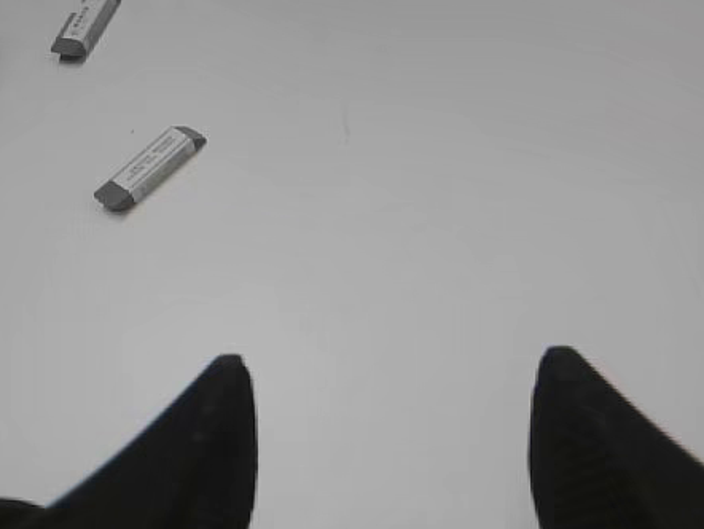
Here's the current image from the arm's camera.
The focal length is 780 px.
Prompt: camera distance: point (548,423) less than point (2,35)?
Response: Yes

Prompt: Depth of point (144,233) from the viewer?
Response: 40.2 centimetres

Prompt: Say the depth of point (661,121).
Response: 42.0 centimetres

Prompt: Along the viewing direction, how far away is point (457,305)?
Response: 37.0 centimetres

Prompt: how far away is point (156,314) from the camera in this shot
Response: 37.8 centimetres

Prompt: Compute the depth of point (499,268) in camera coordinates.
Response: 37.9 centimetres

